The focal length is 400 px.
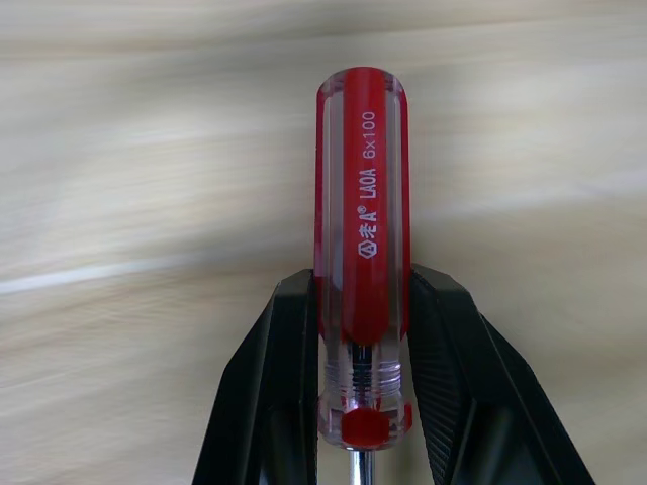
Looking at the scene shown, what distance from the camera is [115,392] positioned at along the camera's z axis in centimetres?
10.0

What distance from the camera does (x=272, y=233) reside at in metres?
0.112

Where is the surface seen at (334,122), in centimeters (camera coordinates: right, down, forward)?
(0.3, -2.9, 9.3)

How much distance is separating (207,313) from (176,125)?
0.056 meters

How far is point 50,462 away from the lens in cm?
9.6

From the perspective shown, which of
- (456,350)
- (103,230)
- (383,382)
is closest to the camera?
(456,350)

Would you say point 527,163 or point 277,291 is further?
point 527,163

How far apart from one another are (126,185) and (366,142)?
0.069m

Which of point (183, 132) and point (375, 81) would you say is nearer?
point (375, 81)

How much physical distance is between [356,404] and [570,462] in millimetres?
42

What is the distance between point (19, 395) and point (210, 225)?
63 millimetres

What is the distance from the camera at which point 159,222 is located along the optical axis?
0.362 feet

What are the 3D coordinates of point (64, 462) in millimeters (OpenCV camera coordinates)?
(-63, 53, 96)

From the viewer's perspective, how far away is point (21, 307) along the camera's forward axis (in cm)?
10.3

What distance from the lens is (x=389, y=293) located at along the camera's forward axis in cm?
8.7

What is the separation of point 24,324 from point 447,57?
0.481 feet

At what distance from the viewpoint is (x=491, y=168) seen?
0.399ft

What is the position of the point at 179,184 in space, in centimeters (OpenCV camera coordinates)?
(-4.1, -1.8, 11.3)

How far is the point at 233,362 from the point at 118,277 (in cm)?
5.6

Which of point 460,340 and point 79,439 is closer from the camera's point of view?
point 460,340

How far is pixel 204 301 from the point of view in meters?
0.107

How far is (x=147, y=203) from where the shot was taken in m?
0.111

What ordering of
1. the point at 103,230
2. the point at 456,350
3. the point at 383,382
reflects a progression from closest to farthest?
the point at 456,350 → the point at 383,382 → the point at 103,230
